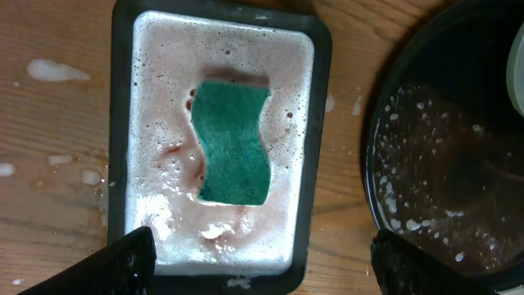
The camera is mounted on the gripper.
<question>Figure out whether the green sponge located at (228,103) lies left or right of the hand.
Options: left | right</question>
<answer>left</answer>
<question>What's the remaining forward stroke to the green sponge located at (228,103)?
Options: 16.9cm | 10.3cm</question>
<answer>16.9cm</answer>
